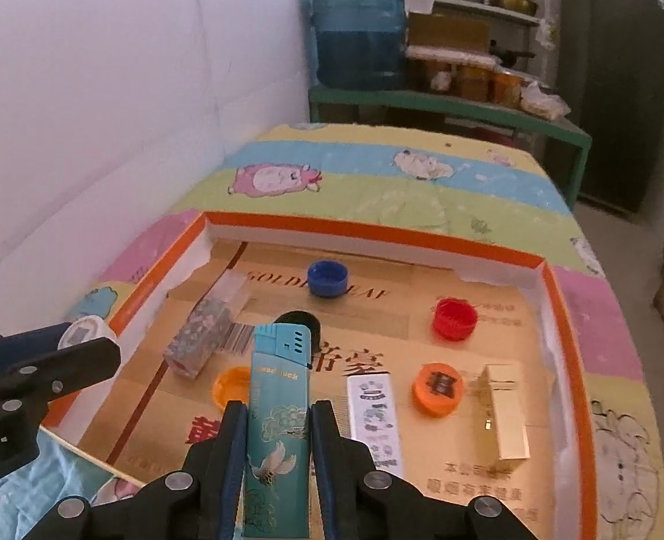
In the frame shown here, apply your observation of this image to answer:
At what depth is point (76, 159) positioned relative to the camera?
0.847ft

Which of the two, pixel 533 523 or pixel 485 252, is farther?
pixel 485 252

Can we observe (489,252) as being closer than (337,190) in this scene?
Yes

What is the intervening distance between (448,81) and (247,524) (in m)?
1.069

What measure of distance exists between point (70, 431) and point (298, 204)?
30.5 centimetres

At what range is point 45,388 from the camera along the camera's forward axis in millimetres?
93

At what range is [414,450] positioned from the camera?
0.561 ft

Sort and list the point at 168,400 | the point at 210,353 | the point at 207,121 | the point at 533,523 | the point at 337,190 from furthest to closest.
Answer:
the point at 207,121
the point at 337,190
the point at 210,353
the point at 168,400
the point at 533,523

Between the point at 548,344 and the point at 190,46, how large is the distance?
1.703ft

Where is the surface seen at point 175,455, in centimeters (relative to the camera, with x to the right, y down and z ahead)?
(-8.4, 10.0, 16.4)

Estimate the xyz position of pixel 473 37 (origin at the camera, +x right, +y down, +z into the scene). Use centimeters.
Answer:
(43.9, -69.9, 84.8)

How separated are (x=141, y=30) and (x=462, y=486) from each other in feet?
1.621

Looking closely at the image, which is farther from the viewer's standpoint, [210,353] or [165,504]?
[210,353]

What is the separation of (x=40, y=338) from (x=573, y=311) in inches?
14.67

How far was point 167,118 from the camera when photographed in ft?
1.251

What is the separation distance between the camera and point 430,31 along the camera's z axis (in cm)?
86.2

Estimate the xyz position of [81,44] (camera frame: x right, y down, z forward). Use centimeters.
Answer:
(-21.8, -22.6, 22.7)

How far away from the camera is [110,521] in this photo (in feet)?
0.178

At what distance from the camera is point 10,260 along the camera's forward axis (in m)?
0.201

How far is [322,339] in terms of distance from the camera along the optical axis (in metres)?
0.229

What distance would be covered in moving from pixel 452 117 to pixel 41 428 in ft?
6.101

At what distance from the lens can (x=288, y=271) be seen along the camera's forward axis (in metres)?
0.289

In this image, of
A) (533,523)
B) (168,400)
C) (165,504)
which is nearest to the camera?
(165,504)
